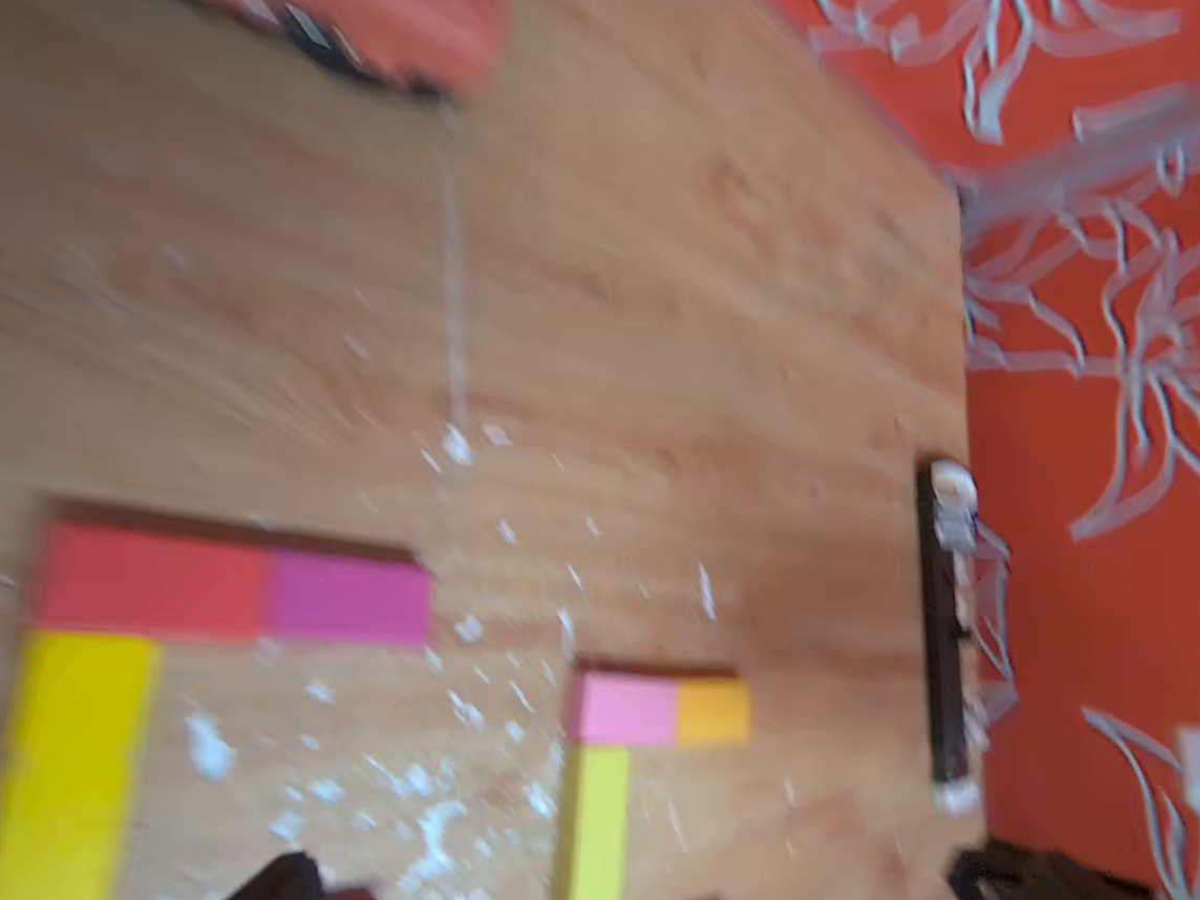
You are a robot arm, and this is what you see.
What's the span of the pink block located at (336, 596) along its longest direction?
~2.2 inches
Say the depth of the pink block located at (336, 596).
~10.3 inches
